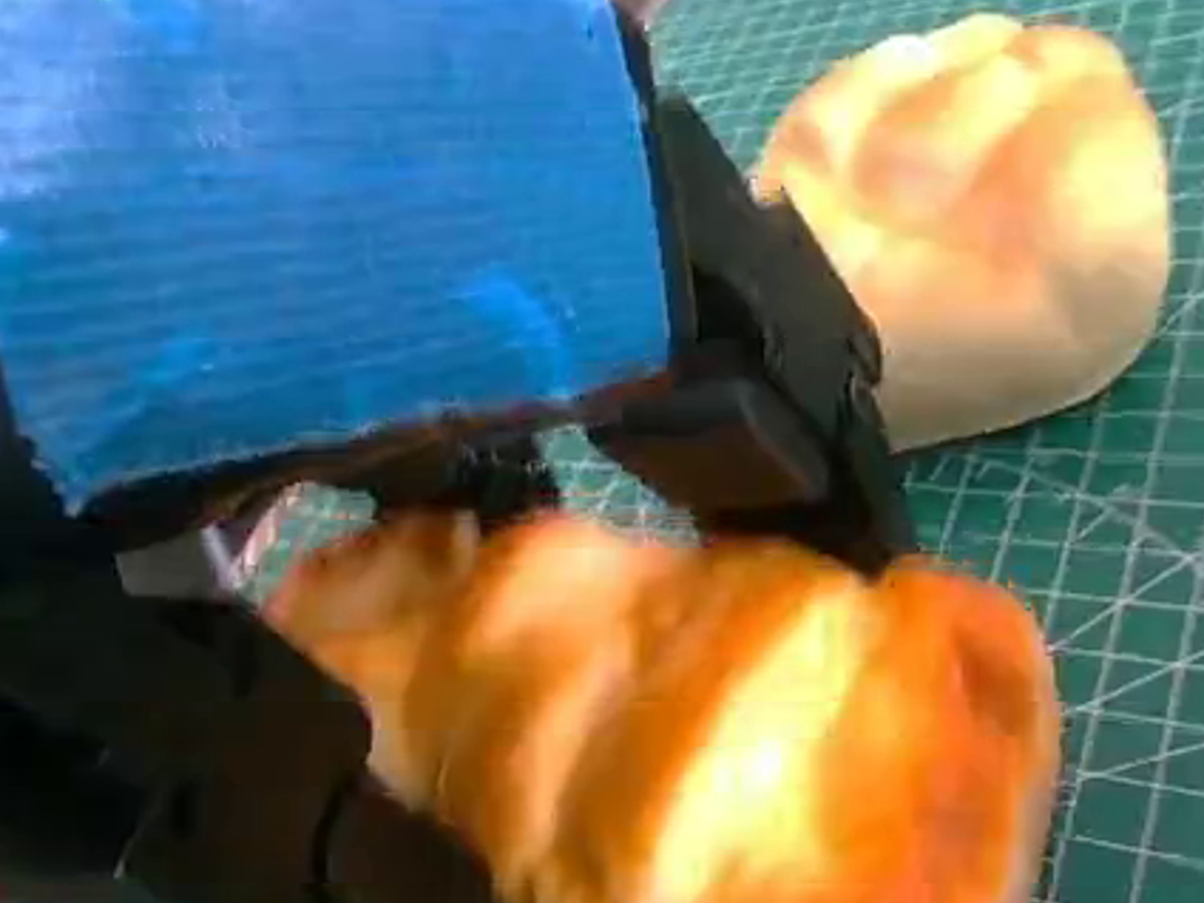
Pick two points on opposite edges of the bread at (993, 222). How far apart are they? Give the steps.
Actual size ≈ 6.8 cm
Edges: (893, 37), (1088, 397)
Size in the image = √((1088 − 893)² + (397 − 37)²) = 409 px
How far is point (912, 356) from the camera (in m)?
0.170
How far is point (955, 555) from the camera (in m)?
0.175
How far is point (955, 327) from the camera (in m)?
0.167
